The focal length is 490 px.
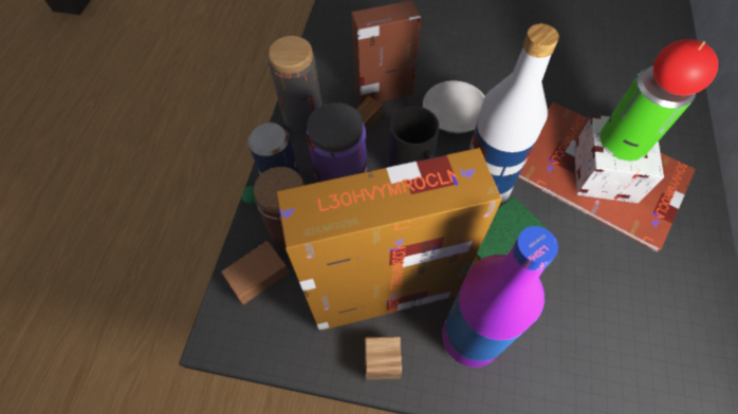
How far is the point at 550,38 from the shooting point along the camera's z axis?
47.5 cm

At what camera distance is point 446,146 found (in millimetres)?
779

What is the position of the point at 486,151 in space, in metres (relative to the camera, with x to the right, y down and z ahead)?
(0.147, -0.070, 0.613)

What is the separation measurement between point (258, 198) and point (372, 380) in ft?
0.871

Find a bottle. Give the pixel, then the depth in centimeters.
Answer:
(499, 299), 43.9 centimeters

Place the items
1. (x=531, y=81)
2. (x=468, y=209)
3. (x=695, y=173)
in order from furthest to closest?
(x=695, y=173), (x=531, y=81), (x=468, y=209)

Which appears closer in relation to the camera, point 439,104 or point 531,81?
point 531,81

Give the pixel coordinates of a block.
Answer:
(370, 112)

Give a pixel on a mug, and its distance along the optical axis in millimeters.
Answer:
[412,131], 722 millimeters

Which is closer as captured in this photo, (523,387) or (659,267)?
(523,387)

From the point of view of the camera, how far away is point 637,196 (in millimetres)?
703

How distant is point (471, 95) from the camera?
80.7 centimetres

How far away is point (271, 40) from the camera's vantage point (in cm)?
188.2

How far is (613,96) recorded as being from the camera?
82.1cm

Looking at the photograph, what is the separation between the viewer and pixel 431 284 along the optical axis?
23.24 inches

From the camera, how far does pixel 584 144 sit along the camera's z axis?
0.720 meters

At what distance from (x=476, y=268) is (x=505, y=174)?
0.210 meters

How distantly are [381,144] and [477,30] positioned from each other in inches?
12.29

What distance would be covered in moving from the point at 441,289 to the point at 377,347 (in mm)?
105

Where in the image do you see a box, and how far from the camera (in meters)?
(388, 236), 0.431 meters

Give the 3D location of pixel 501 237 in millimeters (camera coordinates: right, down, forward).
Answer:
(179, 40, 665)
